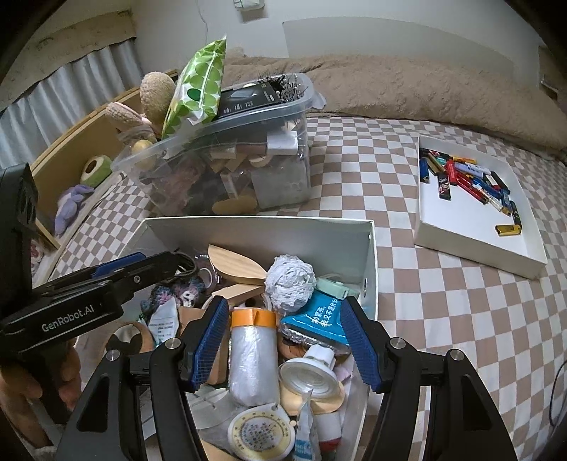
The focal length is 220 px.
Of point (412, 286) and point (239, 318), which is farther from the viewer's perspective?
point (412, 286)

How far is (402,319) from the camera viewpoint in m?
0.228

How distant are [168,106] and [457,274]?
534 millimetres

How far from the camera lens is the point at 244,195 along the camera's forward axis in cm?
38.4

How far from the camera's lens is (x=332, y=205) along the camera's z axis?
37.6 centimetres

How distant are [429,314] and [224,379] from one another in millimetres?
248

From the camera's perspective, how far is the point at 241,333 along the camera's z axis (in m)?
0.172

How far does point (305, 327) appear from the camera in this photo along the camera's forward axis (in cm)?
18.0

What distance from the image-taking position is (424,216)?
12.40 inches

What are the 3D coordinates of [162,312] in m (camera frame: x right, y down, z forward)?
(-0.143, 0.080, 0.218)

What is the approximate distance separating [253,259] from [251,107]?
0.204 meters

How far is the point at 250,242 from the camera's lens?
0.830ft

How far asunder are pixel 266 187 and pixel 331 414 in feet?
1.129

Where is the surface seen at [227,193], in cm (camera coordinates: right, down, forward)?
(-10.5, -9.1, 37.8)

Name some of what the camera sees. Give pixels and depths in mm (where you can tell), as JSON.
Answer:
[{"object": "white cardboard box", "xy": [262, 227], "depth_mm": 231}, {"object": "beige blanket", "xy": [390, 89], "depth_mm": 512}, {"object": "blue packet", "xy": [315, 319], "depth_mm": 184}, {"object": "white lace ball", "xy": [291, 280]}, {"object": "wooden shelf", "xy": [60, 160]}, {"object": "full clear plastic bin", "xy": [248, 117]}]

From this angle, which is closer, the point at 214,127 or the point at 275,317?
the point at 275,317

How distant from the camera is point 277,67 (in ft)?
2.129

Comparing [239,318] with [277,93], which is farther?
[277,93]
